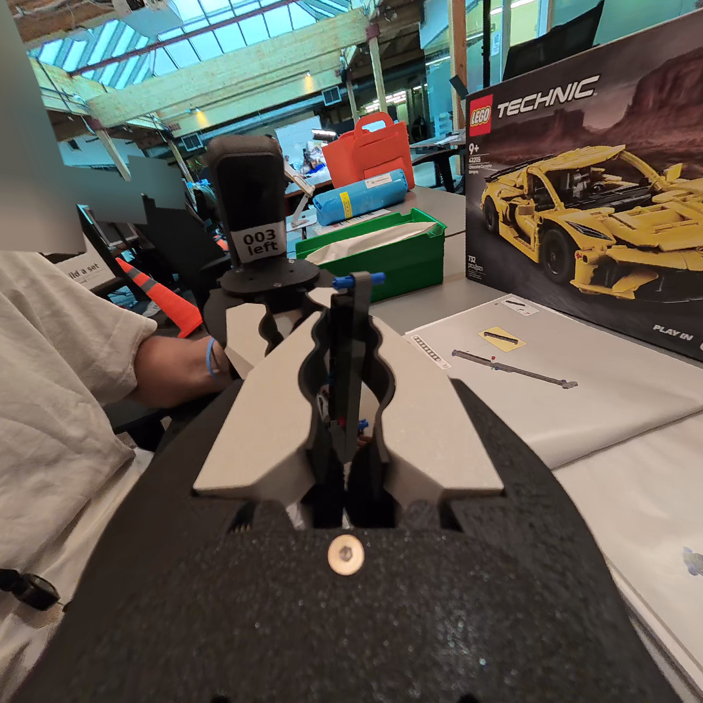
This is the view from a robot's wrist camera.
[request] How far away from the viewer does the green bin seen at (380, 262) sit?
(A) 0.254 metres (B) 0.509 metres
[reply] B
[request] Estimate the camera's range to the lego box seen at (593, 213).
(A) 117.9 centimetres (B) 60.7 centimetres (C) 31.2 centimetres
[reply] C
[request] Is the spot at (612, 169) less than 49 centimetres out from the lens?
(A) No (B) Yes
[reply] B
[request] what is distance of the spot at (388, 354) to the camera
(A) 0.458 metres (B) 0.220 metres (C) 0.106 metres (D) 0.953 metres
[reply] C
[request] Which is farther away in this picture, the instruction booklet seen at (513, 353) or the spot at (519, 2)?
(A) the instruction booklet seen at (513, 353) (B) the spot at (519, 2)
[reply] B
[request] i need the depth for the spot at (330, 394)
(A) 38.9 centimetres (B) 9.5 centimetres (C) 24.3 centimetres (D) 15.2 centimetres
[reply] D
